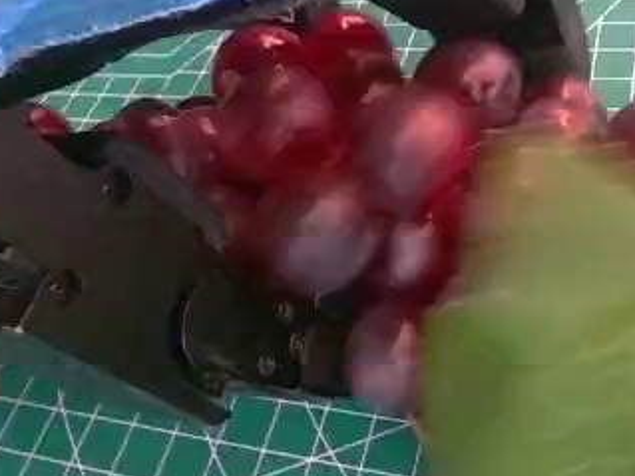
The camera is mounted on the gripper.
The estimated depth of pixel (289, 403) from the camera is 15.0 cm.
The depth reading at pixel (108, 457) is 15.5 cm.
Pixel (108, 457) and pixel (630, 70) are 13.9 cm apart.
